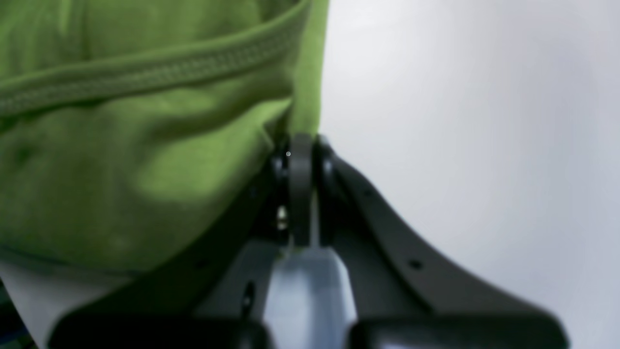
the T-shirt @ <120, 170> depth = 114 millimetres
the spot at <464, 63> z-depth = 118 millimetres
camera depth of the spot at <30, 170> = 117 millimetres
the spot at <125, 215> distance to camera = 115 millimetres
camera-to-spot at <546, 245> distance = 118 millimetres
